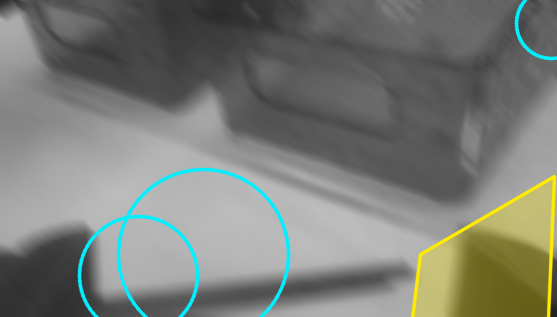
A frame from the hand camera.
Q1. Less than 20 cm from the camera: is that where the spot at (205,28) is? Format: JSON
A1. {"estimate": false}

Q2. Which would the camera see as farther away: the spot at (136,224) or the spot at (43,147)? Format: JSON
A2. {"estimate": "spot at (43,147)"}

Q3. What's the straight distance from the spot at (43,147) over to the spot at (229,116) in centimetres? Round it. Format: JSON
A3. {"estimate_cm": 13}

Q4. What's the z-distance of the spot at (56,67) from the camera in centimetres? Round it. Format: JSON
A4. {"estimate_cm": 45}

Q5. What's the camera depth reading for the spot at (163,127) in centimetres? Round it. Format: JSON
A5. {"estimate_cm": 38}

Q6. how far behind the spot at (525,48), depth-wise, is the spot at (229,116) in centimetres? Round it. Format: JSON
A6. {"estimate_cm": 7}

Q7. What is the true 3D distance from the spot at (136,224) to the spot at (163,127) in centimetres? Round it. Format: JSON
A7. {"estimate_cm": 9}

